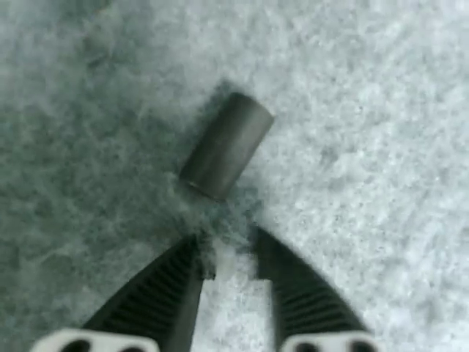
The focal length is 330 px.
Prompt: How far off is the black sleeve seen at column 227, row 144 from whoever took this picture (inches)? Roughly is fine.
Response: about 4 inches

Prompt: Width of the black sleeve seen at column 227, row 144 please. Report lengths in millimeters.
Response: about 18 millimeters

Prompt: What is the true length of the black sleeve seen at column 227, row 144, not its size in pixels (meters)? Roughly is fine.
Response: about 0.04 meters

